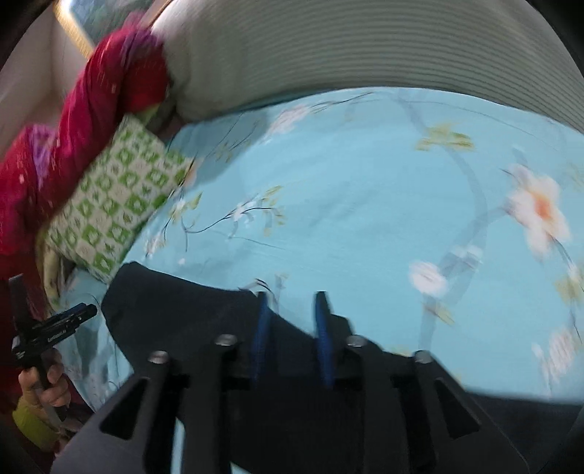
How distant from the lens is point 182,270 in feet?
0.884

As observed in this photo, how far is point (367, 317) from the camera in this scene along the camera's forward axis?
157 millimetres

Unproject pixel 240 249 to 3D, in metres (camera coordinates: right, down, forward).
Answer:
(-0.054, 0.010, 0.243)

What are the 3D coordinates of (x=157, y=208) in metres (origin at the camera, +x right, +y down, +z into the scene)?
(-0.264, -0.063, 0.390)

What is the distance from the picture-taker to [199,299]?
0.207 meters

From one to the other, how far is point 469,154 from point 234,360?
257mm

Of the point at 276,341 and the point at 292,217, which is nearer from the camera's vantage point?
the point at 276,341

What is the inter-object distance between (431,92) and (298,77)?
0.686 feet

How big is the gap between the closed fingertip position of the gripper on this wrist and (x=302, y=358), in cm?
4.8

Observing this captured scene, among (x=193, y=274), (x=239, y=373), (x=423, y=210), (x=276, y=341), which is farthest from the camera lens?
(x=193, y=274)

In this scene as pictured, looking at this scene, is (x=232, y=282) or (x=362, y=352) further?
(x=232, y=282)

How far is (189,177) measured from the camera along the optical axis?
1.253 feet

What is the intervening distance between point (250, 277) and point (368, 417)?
0.187m

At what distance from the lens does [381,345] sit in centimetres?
14.1

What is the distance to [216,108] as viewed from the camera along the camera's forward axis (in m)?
0.422

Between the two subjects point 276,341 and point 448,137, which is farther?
point 448,137

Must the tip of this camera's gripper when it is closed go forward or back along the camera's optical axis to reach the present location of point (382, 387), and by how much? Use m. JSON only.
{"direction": "back", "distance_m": 0.075}

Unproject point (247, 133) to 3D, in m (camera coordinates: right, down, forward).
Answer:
(-0.070, -0.177, 0.341)

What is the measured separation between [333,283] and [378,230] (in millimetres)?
61

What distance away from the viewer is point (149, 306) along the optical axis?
22.8 cm

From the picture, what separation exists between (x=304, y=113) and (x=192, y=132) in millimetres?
327

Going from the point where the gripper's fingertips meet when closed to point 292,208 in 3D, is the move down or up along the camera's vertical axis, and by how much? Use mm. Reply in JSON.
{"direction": "up", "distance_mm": 70}

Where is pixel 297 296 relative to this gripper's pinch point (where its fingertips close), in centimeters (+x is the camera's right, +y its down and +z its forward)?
(0.5, 1.2, 6.2)

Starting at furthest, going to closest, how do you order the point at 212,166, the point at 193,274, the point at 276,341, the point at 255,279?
the point at 212,166, the point at 193,274, the point at 255,279, the point at 276,341

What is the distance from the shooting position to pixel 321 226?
0.213 meters

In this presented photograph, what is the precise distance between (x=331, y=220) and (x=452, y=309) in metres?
0.135

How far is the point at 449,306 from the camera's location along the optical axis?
0.132m
